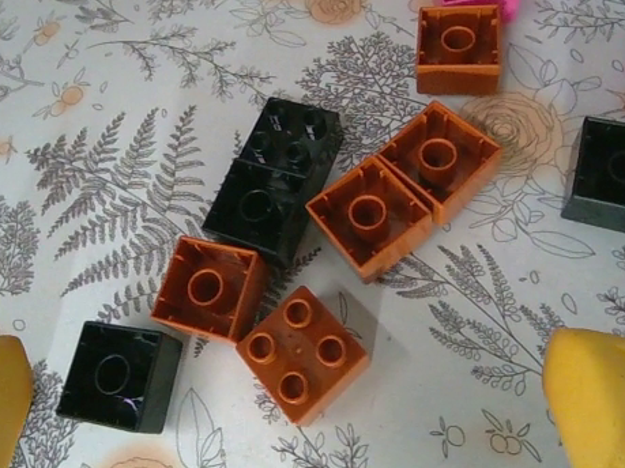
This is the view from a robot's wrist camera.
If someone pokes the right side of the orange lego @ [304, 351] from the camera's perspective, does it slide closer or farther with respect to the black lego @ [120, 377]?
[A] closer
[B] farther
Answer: A
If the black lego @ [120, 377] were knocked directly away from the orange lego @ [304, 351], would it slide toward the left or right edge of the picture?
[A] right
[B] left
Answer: B
